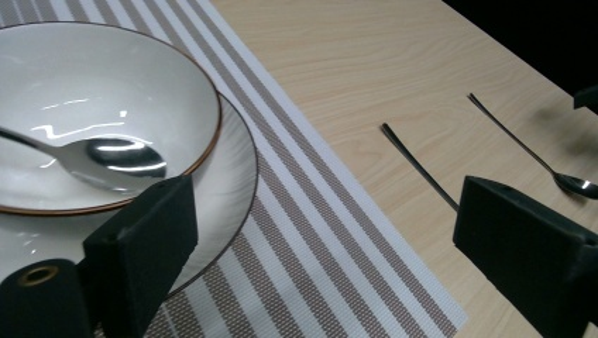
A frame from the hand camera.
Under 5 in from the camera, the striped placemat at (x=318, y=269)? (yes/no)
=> no
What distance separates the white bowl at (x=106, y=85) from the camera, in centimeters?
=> Approximately 16.7 cm.
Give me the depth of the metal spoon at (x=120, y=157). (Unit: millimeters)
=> 172 mm.
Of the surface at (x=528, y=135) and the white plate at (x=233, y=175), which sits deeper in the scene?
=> My answer is the surface at (x=528, y=135).
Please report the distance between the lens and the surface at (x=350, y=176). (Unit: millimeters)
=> About 255 mm.
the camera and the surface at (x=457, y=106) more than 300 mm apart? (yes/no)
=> yes
